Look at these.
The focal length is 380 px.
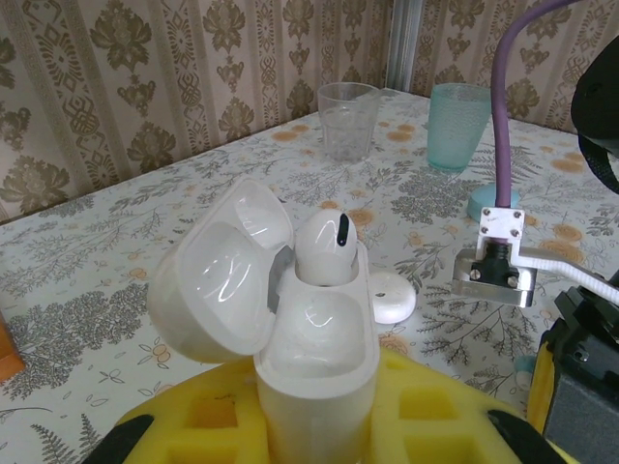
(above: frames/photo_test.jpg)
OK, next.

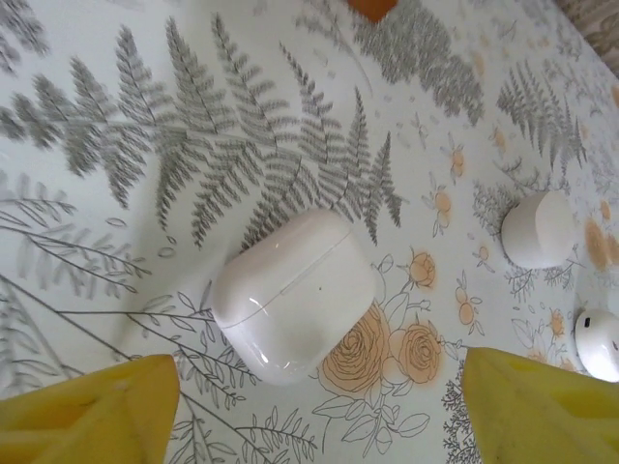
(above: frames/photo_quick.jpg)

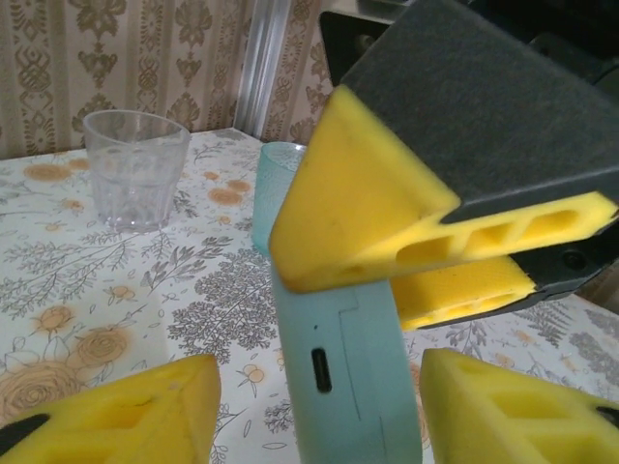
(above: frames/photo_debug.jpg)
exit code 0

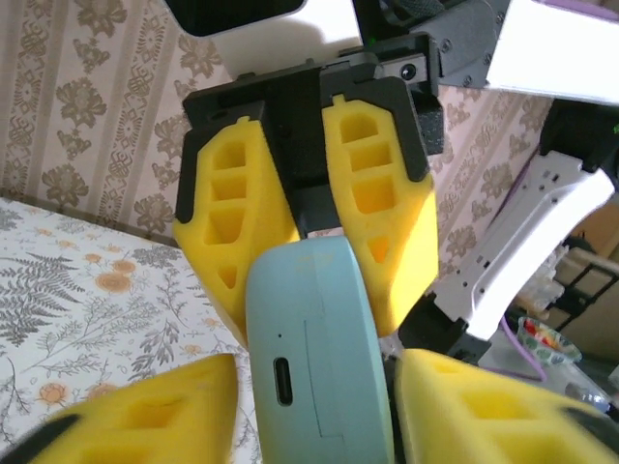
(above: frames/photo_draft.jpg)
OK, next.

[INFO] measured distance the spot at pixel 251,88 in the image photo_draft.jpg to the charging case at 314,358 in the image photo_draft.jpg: 9.7 centimetres
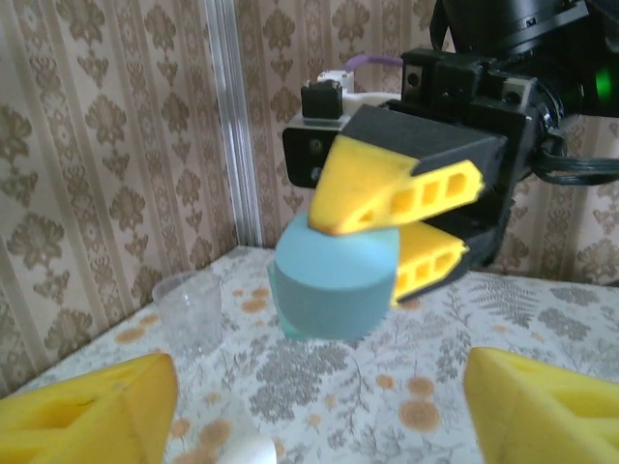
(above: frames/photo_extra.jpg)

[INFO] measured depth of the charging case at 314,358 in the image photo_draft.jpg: 7.1 centimetres
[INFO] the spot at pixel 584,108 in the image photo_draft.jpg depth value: 35.5 centimetres
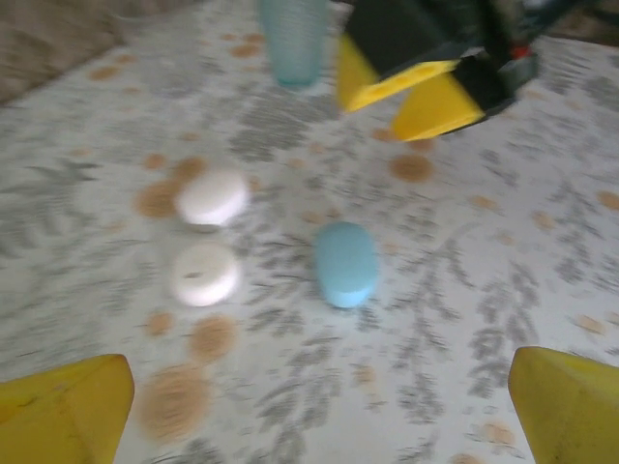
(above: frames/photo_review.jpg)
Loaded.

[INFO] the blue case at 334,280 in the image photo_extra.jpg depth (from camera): 11.2 centimetres
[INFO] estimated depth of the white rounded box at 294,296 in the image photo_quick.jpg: 11.6 centimetres
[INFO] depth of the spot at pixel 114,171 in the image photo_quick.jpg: 11.5 centimetres
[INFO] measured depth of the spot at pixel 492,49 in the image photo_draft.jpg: 21.6 centimetres
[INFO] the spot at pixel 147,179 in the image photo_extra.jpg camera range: 62.2 centimetres
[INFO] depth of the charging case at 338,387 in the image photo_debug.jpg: 7.1 centimetres
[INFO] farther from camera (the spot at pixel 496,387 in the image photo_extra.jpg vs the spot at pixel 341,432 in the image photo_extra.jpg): the spot at pixel 341,432 in the image photo_extra.jpg
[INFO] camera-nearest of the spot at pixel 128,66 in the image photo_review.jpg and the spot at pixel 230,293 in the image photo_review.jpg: the spot at pixel 230,293 in the image photo_review.jpg
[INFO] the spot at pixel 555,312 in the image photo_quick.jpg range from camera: 25.9 centimetres
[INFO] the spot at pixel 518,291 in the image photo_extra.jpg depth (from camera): 58.0 centimetres
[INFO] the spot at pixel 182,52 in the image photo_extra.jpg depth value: 66.9 centimetres
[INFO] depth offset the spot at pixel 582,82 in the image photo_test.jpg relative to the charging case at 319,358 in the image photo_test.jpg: 10.0 centimetres
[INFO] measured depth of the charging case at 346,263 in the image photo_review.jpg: 24.1 centimetres
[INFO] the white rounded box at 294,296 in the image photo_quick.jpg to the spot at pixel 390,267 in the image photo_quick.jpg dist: 7.2 centimetres
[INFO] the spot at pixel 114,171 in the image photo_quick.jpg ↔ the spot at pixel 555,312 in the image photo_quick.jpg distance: 28.1 centimetres
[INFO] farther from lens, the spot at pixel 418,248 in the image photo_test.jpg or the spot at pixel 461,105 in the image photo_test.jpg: the spot at pixel 461,105 in the image photo_test.jpg
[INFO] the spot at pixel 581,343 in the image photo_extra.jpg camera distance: 45.6 centimetres
